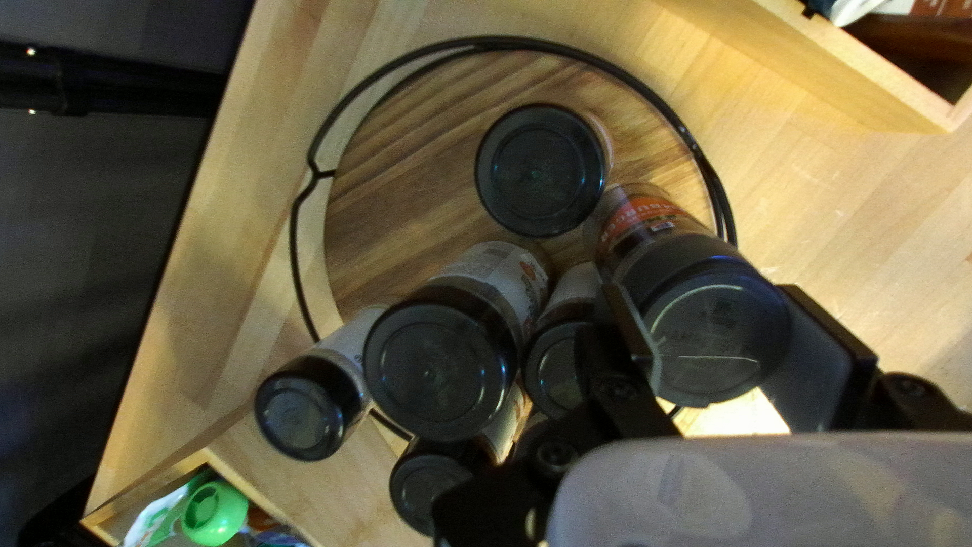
The black lid at pixel (541, 156) measures 4.3 cm across.
Relative to the camera, the black lid at pixel (541, 156) sits at a depth of 17.5 cm.
A gripper closing on the black-lidded spice jar at pixel (447, 341) needs an opening of about 5.0 cm.
The direct distance between the black lid at pixel (541, 156) and the black-lidded spice jar at pixel (447, 341) works out to 7.0 cm.
